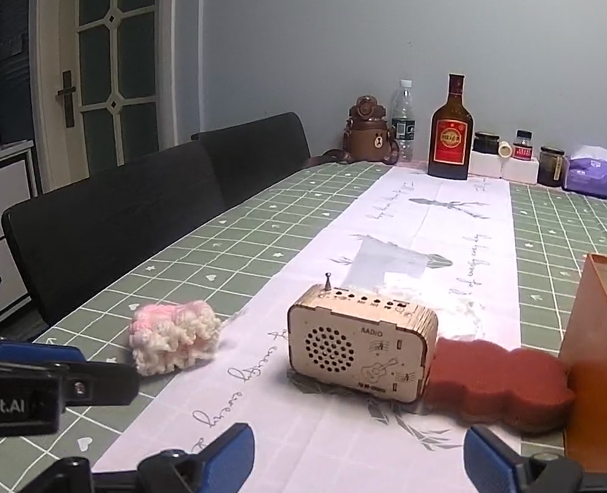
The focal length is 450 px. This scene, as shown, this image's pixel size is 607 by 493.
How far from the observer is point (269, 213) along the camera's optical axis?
79.8 cm

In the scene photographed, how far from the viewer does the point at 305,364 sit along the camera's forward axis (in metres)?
0.376

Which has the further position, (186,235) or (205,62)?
(205,62)

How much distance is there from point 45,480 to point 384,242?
0.621 meters

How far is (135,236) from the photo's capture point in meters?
0.641

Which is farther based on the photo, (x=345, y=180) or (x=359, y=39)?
(x=359, y=39)

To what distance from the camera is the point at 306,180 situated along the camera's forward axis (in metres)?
1.002

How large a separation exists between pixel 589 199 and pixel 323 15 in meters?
0.860

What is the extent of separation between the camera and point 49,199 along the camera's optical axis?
529mm

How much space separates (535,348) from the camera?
0.414 m

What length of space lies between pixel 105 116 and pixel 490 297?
174.0 centimetres

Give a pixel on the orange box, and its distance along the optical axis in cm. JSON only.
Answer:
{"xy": [602, 333], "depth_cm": 26.8}

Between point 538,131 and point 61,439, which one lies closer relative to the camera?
point 61,439

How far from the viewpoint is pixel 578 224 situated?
780 millimetres

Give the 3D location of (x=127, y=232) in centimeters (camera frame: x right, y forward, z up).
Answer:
(-25.2, 62.9, 2.6)

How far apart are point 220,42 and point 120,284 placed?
1.035m

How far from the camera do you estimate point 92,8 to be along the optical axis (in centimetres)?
159.8

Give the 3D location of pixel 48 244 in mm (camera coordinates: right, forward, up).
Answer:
(-316, 510, 14)
